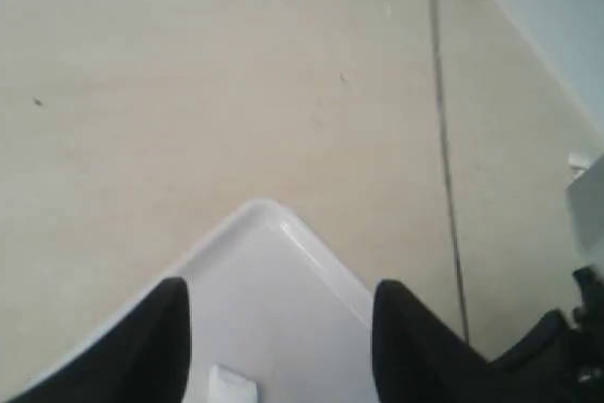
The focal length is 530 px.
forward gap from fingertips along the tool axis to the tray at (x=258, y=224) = 27.6 centimeters
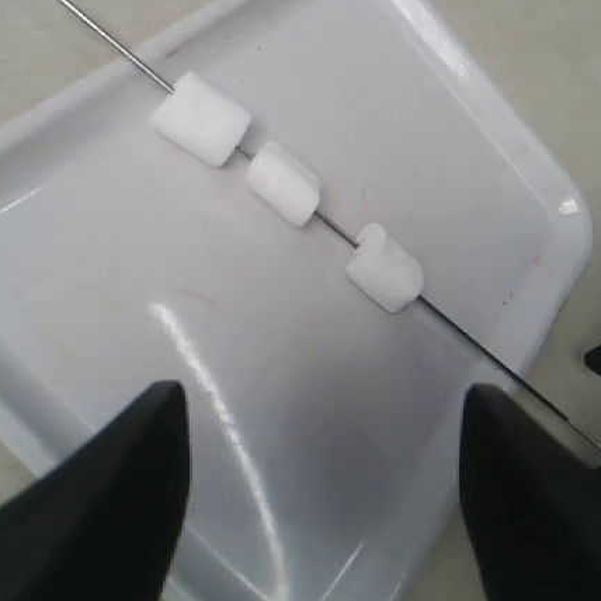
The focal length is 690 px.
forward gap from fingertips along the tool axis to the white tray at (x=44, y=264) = 9.6 centimeters
